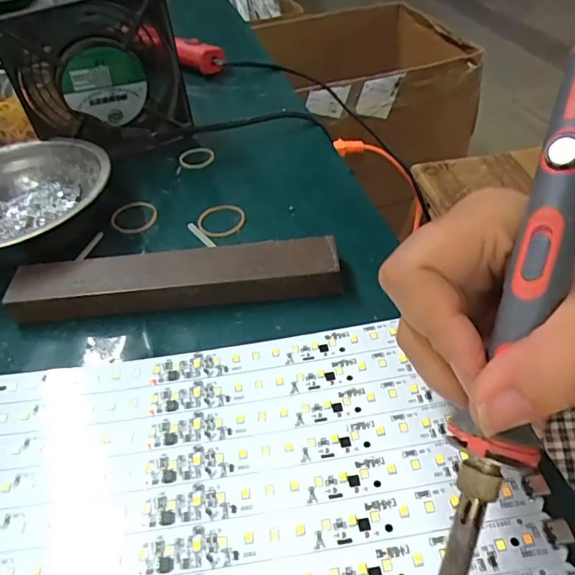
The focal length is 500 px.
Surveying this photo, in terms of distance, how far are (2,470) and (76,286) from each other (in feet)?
0.34

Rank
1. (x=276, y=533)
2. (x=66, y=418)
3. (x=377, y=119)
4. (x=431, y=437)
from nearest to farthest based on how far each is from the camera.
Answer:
(x=276, y=533) < (x=431, y=437) < (x=66, y=418) < (x=377, y=119)

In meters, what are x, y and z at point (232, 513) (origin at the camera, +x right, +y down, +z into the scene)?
(-0.022, 0.090, 0.199)

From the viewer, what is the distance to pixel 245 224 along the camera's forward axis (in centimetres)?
34.4

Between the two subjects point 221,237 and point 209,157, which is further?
point 209,157

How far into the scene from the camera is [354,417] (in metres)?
0.22

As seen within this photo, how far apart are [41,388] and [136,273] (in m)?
0.08

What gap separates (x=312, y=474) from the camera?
0.680ft

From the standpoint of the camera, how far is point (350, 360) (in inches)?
9.66

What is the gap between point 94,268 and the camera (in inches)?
11.64

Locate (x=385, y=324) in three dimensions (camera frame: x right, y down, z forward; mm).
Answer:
(50, 19, 259)

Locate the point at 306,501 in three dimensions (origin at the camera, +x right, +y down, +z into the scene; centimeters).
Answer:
(0.7, 8.5, 20.0)

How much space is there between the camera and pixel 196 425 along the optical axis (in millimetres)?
228

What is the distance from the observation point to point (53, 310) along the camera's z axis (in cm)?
28.7

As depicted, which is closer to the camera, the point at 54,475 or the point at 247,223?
the point at 54,475

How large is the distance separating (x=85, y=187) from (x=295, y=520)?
292 mm

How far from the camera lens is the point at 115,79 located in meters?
0.38

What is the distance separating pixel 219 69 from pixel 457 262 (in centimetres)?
44.0

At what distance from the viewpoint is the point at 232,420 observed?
229 mm

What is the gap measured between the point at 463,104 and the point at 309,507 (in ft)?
3.32

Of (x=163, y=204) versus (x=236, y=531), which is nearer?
(x=236, y=531)

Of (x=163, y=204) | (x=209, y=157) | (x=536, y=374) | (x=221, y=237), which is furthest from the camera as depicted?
(x=209, y=157)

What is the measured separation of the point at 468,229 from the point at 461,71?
3.107ft
